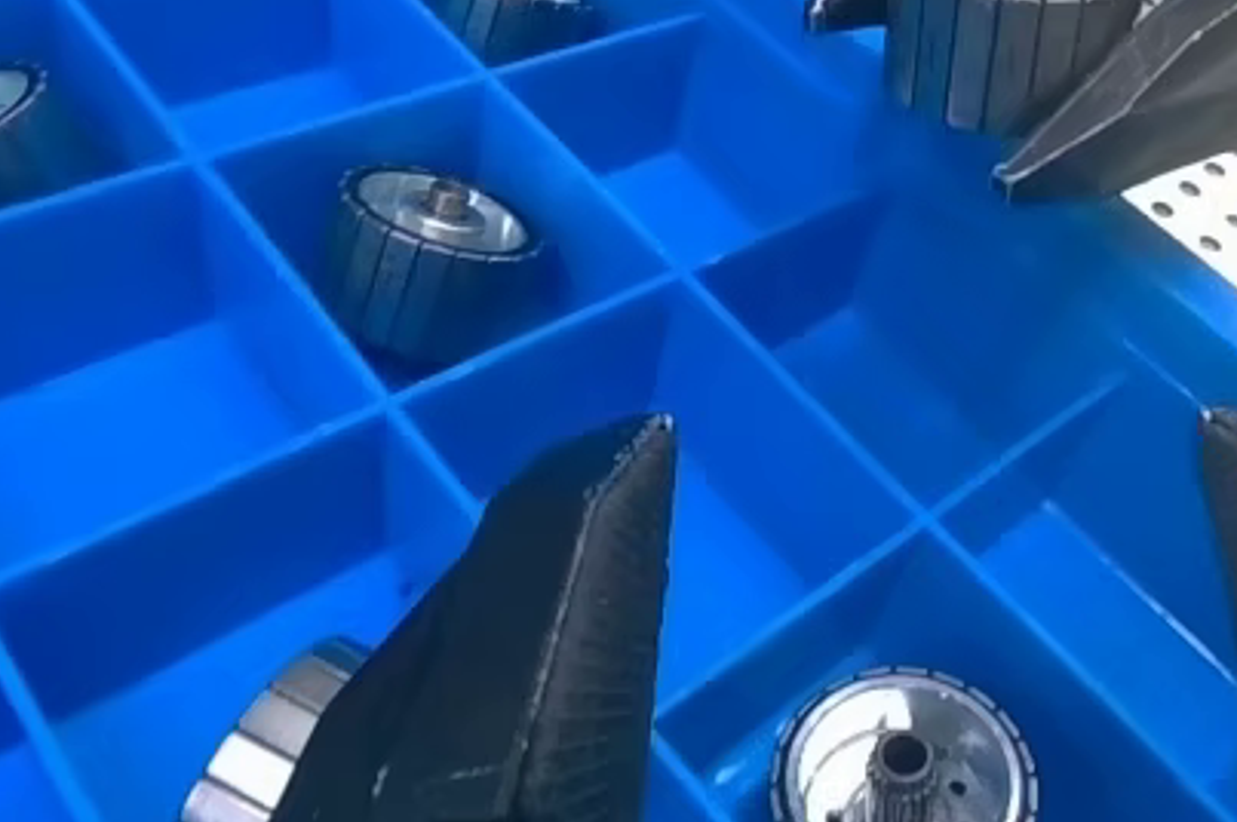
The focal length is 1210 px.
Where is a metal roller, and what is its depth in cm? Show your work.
Position in the image: (1011, 7)
Endpoints: (888, 24), (1131, 24)
Size in pixels = 1131 - 888 = 243 px
Physical size ≈ 3.7 cm
Distance from the camera = focal length · physical size / size in pixels = 1210 · 3.7 / 243 = 18.4 cm
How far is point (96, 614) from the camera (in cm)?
16.0
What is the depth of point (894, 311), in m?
0.244
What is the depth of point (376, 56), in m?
0.249
